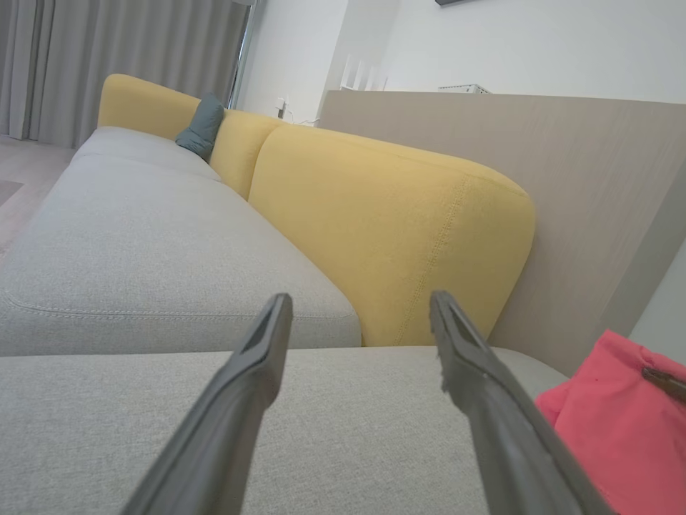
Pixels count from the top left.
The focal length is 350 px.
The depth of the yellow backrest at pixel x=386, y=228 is 71.7 centimetres.
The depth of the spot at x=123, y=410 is 25.6 centimetres.
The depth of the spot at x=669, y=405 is 31.2 centimetres.
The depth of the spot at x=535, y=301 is 75.2 centimetres.
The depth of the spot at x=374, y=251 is 73.6 centimetres.
